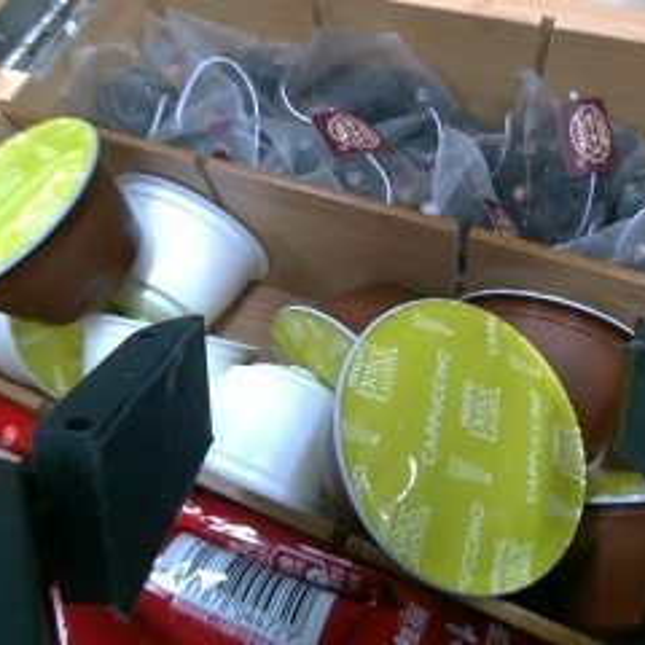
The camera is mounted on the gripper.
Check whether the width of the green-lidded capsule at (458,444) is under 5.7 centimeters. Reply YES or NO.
YES

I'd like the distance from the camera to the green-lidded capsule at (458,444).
9.1 centimeters

